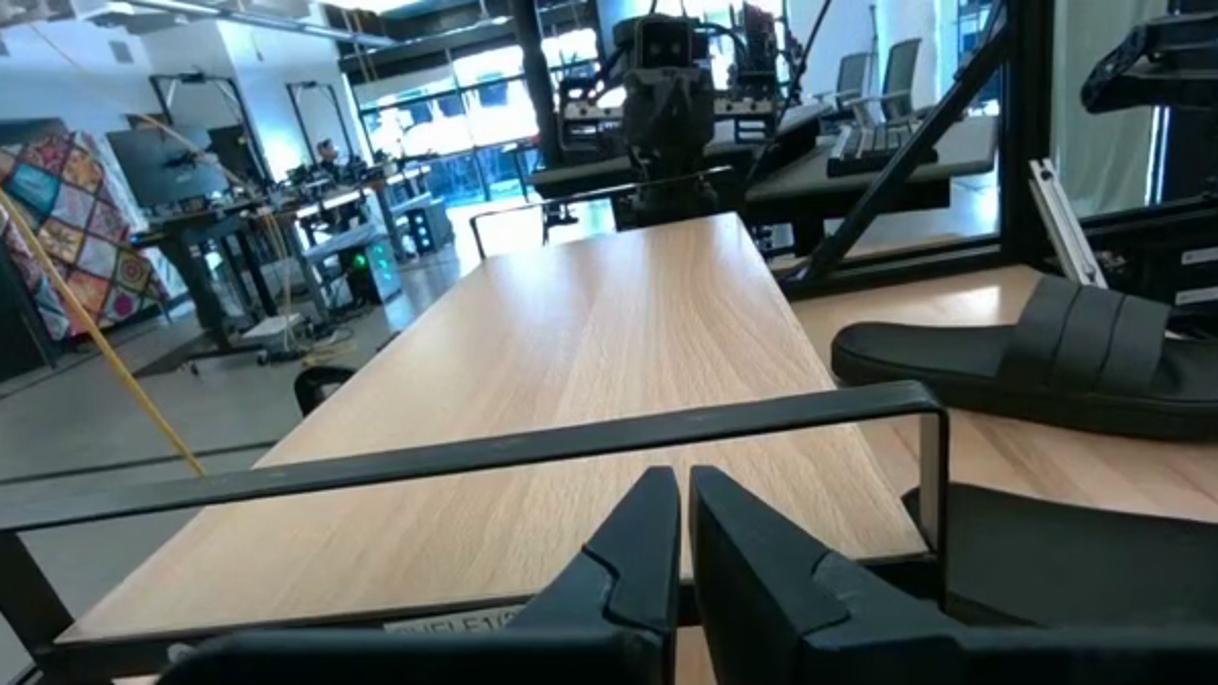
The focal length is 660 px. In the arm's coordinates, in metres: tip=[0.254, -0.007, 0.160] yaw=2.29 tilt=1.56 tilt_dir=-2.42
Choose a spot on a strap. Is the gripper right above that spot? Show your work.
Strap: at (1143, 316)
Spot straight below the gripper: (702, 628)
Offset right in the image ≈ 0.294 m
Offset up in the image ≈ 0.285 m
Image right, in the arm's axes = (cos(yaw), sin(yaw)) = (cos(2.29), sin(2.29)) = (-0.659, 0.752)
Image up, in the arm's axes = (-sin(yaw), cos(yaw)) = (-0.752, -0.659)
Move = offset right × image right + offset up × image up = 0.294 × (-0.659, 0.752) + 0.285 × (-0.752, -0.659) = (-0.408, 0.033) m
Target = tip + move = (0.254, -0.007) + (-0.408, 0.033) = (-0.154, 0.026) m
Length of the move = √((-0.408)² + 0.033²) = 0.409 m
Lined up (within 0.02 m)? 0.409 ≥ 0.02, so no
